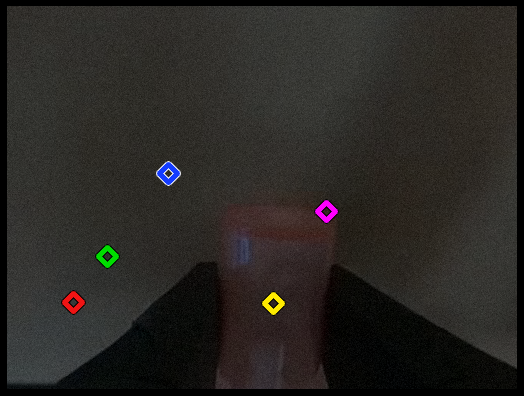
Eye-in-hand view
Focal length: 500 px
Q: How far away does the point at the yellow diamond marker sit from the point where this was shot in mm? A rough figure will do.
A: 102
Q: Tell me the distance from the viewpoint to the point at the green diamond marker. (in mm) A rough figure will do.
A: 107
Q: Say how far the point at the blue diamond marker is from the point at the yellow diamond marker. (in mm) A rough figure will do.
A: 35
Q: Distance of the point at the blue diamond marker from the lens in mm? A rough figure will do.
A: 105
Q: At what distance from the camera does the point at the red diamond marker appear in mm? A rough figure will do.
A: 108
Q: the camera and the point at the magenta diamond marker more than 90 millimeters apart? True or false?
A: true
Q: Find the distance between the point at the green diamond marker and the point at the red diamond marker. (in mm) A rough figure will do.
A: 13
